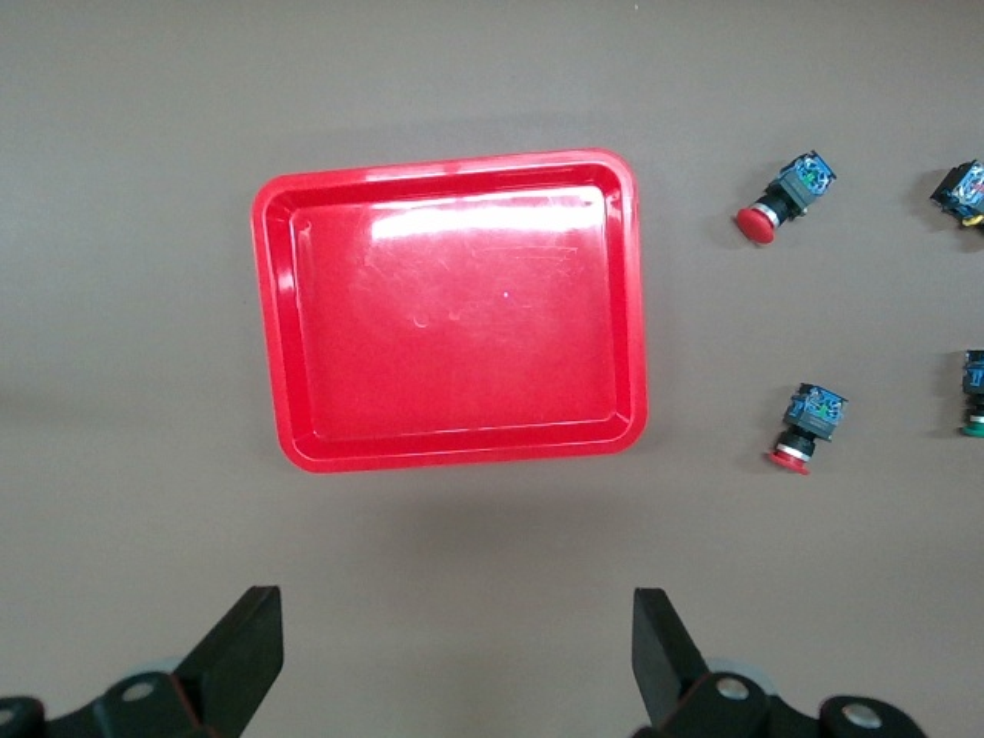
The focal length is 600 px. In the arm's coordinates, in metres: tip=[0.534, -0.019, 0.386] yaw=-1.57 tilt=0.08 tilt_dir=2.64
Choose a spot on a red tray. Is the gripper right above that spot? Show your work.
Red tray: pixel (452, 303)
Going straight down, the gripper lands at: (501, 377)
Error right in the picture ≈ -0.044 m
Error up in the picture ≈ 0.069 m
Picture right, in the arm's axes = (cos(yaw), sin(yaw)) = (cos(-1.57), sin(-1.57)) = (0.001, -1.000)
Picture up, in the arm's axes = (-sin(yaw), cos(yaw)) = (1.000, 0.001)
Move = error right × picture right + error up × picture up = -0.044 × (0.001, -1.000) + 0.069 × (1.000, 0.001) = (0.069, 0.044) m
New position = tip + move = (0.534, -0.019) + (0.069, 0.044) = (0.603, 0.025) m
Length of the move = √(0.069² + 0.044²) = 0.082 m
Lined up (within 0.02 m)? 0.082 ≥ 0.02, so no
